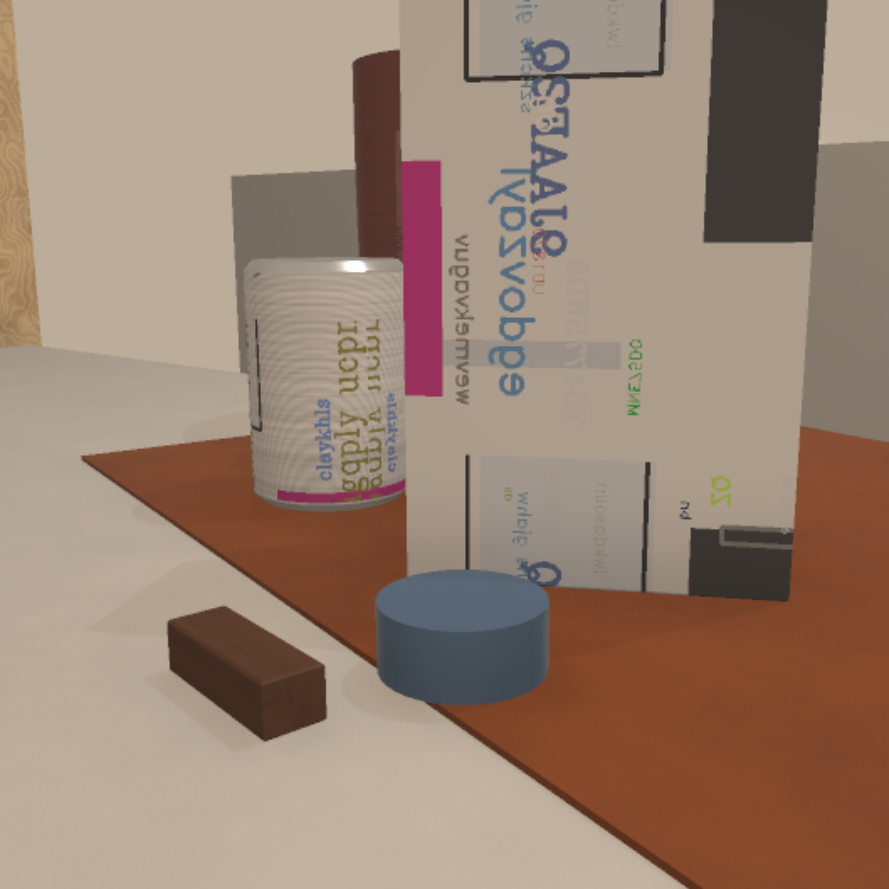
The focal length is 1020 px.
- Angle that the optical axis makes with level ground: 12°
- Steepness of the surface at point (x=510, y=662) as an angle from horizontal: 90°
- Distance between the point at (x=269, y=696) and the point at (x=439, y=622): 4.8cm
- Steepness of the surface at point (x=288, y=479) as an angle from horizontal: 90°
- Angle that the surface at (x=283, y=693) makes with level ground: 90°
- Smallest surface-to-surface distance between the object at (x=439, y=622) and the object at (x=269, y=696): 2.1cm
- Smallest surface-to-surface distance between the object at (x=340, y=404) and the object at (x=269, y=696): 14.6cm
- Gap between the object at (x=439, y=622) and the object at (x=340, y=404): 14.4cm
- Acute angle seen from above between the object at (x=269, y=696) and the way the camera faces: 39°
